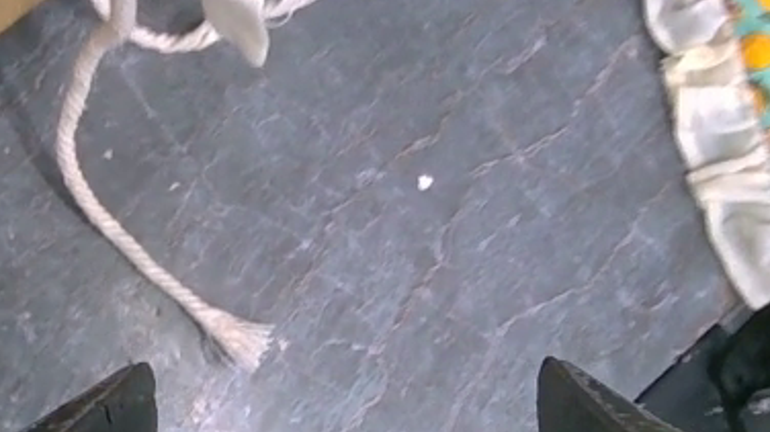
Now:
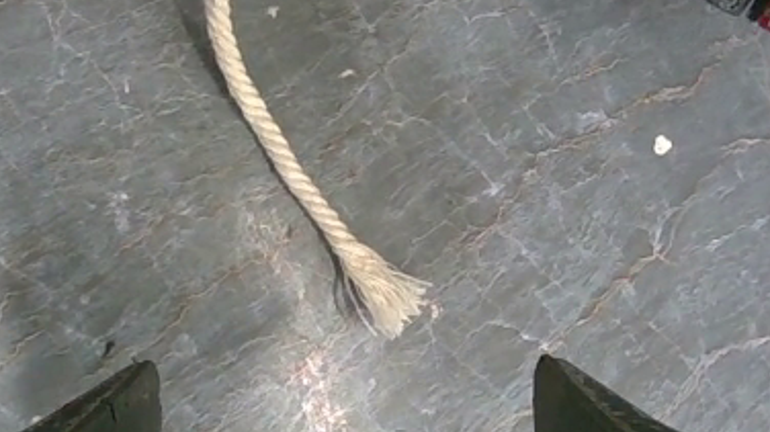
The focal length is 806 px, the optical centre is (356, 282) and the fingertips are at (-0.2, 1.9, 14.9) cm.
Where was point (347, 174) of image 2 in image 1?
[192, 260]
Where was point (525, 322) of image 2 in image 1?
[353, 336]
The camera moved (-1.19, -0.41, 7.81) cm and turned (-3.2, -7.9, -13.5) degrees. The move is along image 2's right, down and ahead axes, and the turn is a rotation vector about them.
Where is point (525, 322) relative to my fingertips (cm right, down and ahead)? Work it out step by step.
Same point in image 1: (353, 336)
Lens distortion: small
With the camera's turn undone = (353, 336) rotated by (3.2, 7.9, 13.5) degrees = (456, 302)
Shift in x = 456 - 525 = -69 px
Pixels from centre = 456 - 356 = 100 px
Depth = (focal length * move right - pixels from centre * move ahead) / shift = (806 * (-1.19) - 100 * 7.81) / (-69) = (-959.14 - 781) / (-69) = -1740.14 / (-69) = 25.2 cm
Right of the camera = (x - centre x) * depth / focal length = (525 - 356) * 25.2 / 806 = 5.3 cm
Down from the camera = (y - centre y) * depth / focal length = (322 - 282) * 25.2 / 806 = 1.3 cm
Offset = (right, down, depth) - fingertips = (5.3, 1.3, 25.2) - (-0.2, 1.9, 14.9) = (5.5, -0.6, 10.3) cm
Would closing now pinch that exact spot? no
